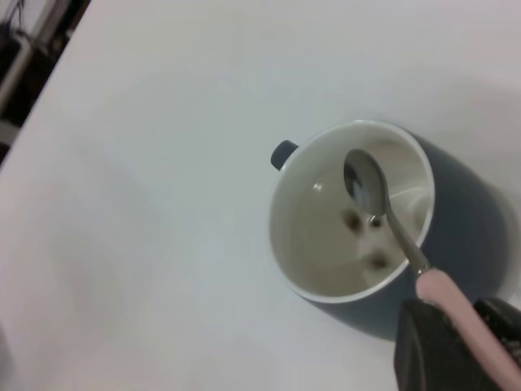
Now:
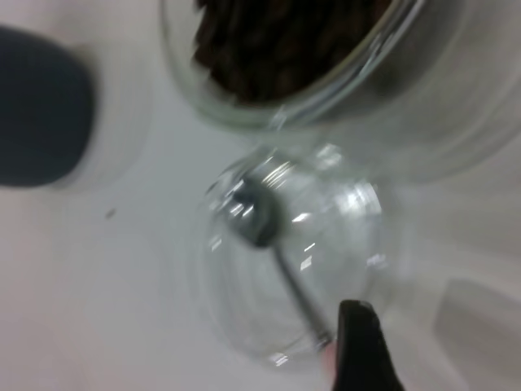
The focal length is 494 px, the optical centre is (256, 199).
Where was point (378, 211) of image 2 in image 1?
out of view
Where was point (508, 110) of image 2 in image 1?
out of view
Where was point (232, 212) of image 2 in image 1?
out of view
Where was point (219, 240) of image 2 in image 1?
out of view
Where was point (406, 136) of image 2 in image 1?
out of view
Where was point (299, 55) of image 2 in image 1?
out of view
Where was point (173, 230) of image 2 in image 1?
out of view
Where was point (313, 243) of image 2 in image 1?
out of view
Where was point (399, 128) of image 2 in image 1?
out of view
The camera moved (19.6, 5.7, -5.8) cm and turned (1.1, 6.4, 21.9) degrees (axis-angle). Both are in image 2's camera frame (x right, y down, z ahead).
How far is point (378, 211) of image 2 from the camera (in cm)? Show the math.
Same point in image 1: out of view, so can't triangulate
Depth ≈ 18.4 cm
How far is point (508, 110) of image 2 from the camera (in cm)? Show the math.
Same point in image 1: out of view, so can't triangulate
Depth ≈ 15.9 cm
